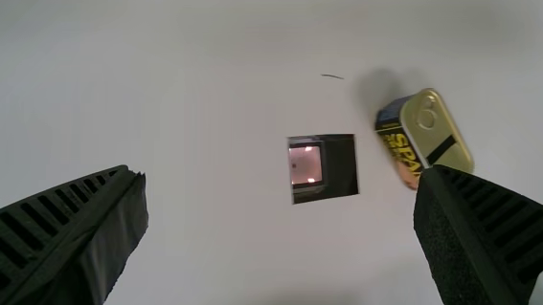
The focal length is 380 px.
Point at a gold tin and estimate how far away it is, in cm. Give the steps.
Position in the image: (416, 127)
Edges: (393, 156), (454, 125)
Size in pixels = √((454 − 393)² + (156 − 125)²) = 68 px
Real size ≈ 6.6 cm
Depth = focal length × real size / size in pixels = 380 × 6.6 / 68 = 36.9 cm
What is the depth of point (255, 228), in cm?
32.1
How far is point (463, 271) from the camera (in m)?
0.080
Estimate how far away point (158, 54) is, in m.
0.297
